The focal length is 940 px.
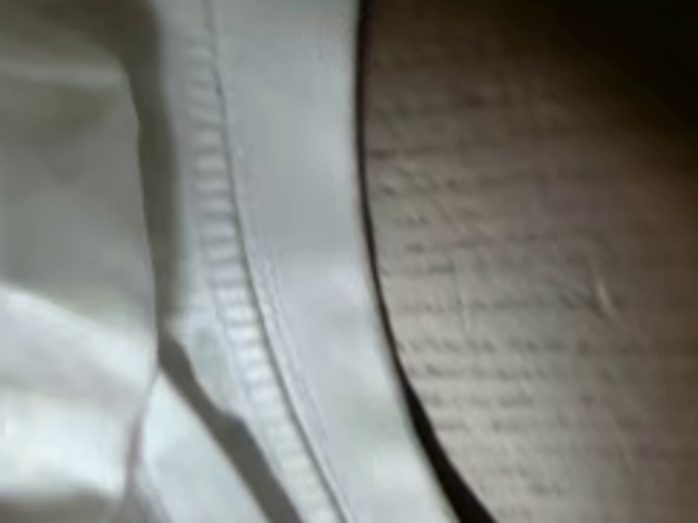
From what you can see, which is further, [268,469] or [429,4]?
[268,469]

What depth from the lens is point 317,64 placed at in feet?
0.353

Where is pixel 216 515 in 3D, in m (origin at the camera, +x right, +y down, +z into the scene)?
(-0.018, 0.035, 0.133)

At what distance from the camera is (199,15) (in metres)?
0.106

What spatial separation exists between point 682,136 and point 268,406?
6.3 centimetres

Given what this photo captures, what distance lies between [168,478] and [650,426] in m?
0.064

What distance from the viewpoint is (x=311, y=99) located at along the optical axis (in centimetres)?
10.9

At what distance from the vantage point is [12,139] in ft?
0.350

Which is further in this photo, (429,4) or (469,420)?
(469,420)

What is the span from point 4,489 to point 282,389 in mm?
39

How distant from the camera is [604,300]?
11.4 centimetres

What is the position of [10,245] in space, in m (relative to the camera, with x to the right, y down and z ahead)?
(-0.040, -0.002, 0.111)

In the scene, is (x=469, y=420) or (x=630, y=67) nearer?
(x=630, y=67)

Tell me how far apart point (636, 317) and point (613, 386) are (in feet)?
0.033

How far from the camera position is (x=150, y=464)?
13.0 cm

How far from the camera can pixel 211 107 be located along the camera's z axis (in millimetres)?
112

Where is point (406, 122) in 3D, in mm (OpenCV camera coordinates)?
(7, -17, 109)

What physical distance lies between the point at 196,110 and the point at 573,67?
4.5 centimetres

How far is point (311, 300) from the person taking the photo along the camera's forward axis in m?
0.121

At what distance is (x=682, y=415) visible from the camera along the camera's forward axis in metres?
0.119
